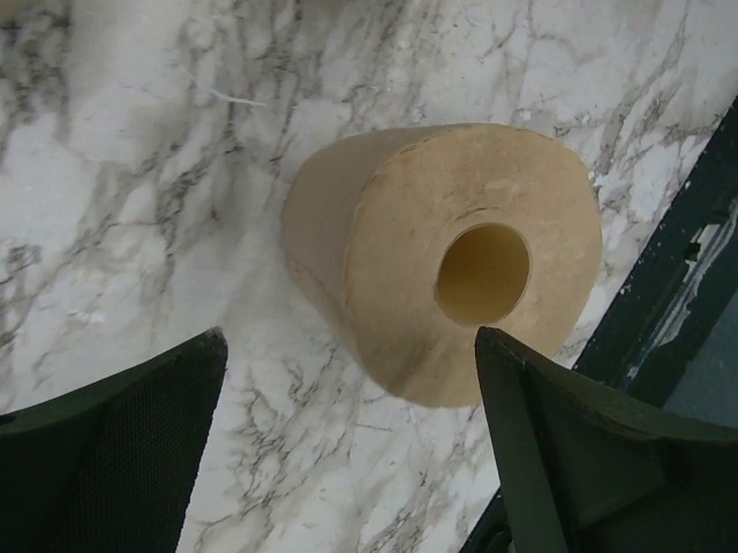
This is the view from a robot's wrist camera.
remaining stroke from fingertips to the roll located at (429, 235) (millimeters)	29
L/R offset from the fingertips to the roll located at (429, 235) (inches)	right: 1.0
